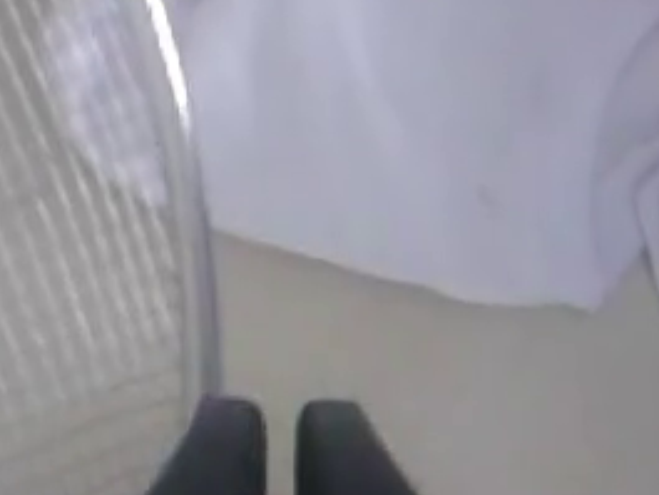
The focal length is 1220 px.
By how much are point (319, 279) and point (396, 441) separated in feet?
0.149

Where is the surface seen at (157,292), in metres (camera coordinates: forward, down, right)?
(0.286, 0.011, -0.040)

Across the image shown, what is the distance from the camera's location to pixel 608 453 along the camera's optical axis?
1.093 feet

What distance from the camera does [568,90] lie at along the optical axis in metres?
0.333

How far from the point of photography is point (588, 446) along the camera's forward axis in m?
0.331

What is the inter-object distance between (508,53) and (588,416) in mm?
100

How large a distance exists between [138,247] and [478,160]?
3.73 inches

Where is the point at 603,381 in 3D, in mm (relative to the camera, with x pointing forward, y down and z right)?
(334, 36, 74)

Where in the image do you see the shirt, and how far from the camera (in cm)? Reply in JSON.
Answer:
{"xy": [511, 18], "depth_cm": 32.6}

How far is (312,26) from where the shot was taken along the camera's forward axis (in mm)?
305

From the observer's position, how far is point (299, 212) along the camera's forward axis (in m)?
0.302

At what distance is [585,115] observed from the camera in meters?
0.335

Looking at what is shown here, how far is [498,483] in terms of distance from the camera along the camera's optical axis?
31.9 centimetres

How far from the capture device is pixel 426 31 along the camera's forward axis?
0.318 meters

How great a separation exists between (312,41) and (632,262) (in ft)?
0.360
